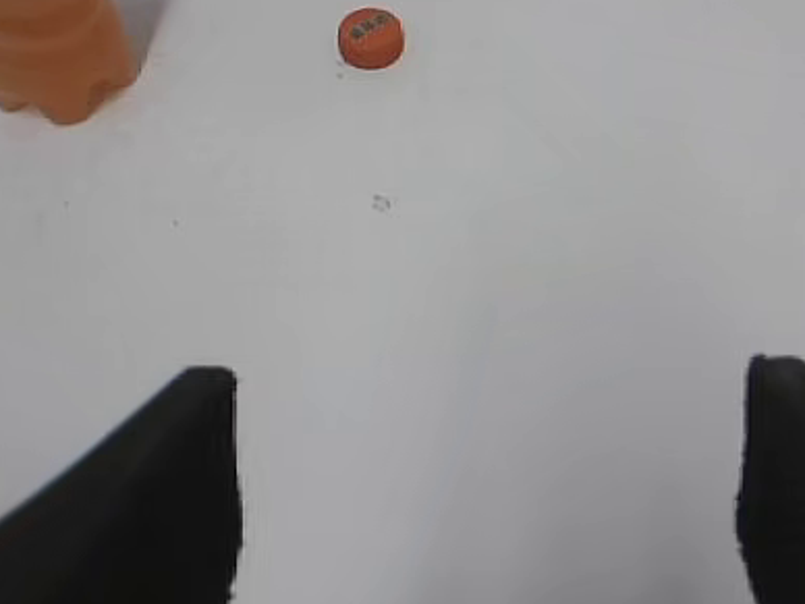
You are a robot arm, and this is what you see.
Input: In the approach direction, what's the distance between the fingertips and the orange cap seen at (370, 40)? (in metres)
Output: 0.343 metres
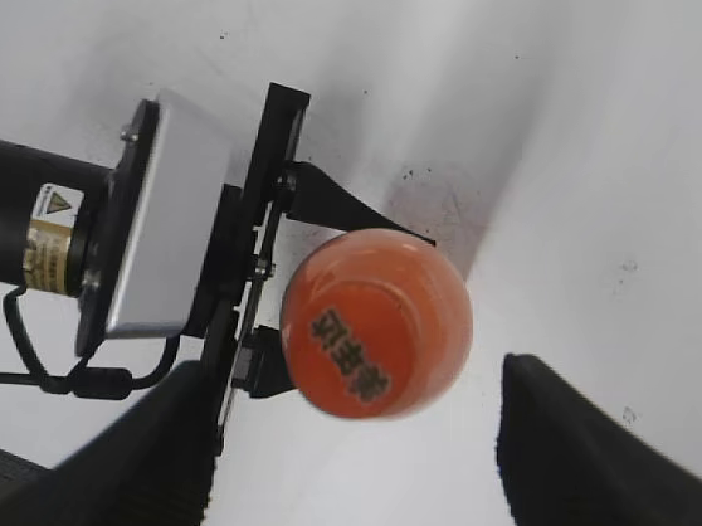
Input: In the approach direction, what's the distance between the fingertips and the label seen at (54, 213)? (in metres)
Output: 0.135 metres
